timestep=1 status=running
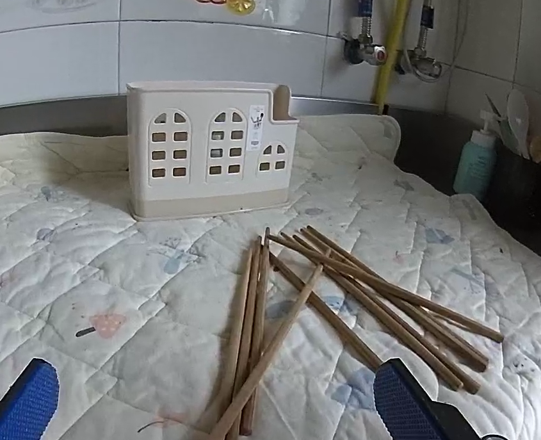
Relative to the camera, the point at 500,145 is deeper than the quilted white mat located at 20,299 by 345 mm.
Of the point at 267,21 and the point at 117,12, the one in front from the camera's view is the point at 117,12.
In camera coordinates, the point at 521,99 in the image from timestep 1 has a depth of 582 mm.
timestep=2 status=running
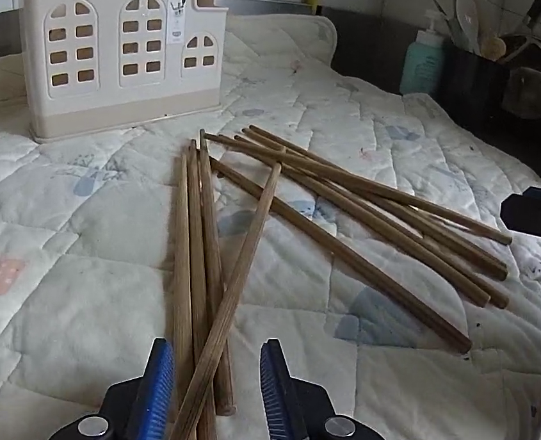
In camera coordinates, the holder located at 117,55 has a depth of 294 mm.
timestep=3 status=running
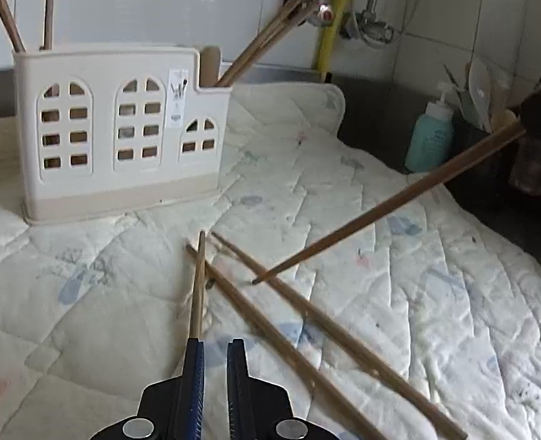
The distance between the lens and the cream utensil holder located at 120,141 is 300 mm.
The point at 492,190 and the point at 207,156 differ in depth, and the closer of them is the point at 207,156.
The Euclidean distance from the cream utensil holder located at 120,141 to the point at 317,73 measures 400 mm.
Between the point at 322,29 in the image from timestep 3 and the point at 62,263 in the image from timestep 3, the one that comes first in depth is the point at 62,263 in the image from timestep 3.
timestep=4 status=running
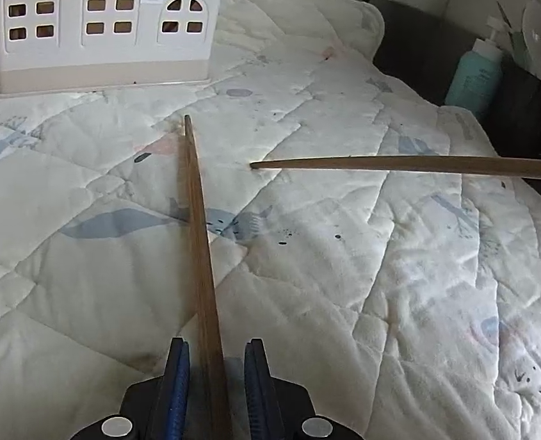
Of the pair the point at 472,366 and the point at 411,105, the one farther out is the point at 411,105.
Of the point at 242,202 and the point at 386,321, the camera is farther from the point at 242,202.
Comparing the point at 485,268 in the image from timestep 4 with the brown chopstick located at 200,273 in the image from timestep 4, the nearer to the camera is the brown chopstick located at 200,273 in the image from timestep 4.
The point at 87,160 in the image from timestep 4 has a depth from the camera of 204 mm.
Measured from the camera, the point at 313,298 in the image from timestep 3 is 271 mm away.
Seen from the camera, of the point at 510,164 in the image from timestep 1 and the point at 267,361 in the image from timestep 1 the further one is the point at 510,164 in the image from timestep 1.
